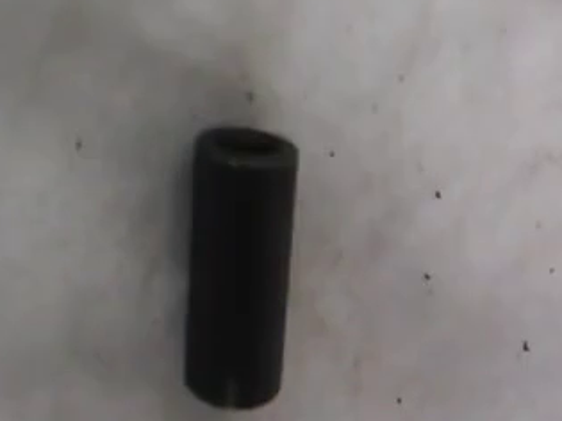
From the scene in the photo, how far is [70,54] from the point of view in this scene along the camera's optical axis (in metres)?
0.127

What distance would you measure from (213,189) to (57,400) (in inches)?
1.69

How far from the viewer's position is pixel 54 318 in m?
0.136

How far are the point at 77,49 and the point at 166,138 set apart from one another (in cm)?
1.9

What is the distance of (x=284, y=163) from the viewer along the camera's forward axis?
13.4 centimetres

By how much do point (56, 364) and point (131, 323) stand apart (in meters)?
0.014

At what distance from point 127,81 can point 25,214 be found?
0.025 metres

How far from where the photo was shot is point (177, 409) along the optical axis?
15.2 cm

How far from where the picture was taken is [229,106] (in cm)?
14.1

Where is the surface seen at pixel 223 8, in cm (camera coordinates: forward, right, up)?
(13.6, -0.9, 3.1)

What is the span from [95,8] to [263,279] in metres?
0.048

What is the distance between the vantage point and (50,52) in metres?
0.126

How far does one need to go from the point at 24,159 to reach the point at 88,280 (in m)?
0.022

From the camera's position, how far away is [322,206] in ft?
0.508

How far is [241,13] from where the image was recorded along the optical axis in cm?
13.8

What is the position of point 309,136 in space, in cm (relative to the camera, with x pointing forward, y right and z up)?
(15.0, 0.5, 1.2)

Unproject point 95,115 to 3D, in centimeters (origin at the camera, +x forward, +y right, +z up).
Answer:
(13.1, -2.8, 1.4)

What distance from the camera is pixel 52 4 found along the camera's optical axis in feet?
0.407
